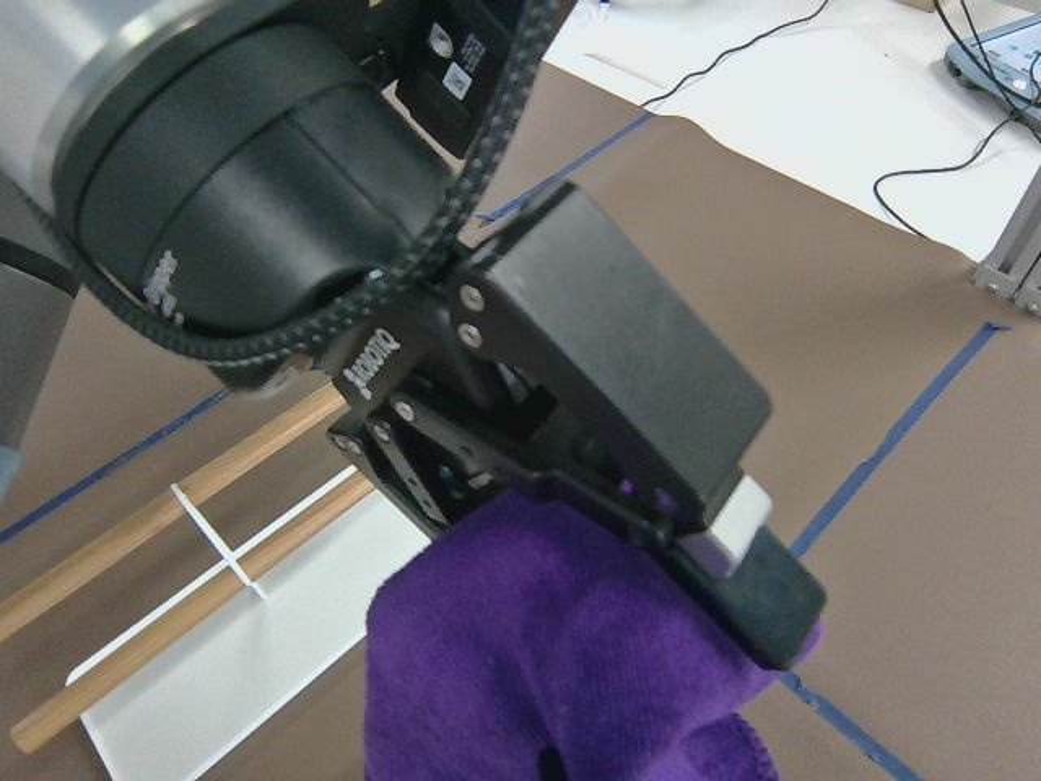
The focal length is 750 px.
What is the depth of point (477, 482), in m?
0.181
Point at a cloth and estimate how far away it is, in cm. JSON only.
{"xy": [537, 651], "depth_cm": 14.7}
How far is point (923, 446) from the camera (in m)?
0.534
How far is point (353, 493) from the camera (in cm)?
41.9
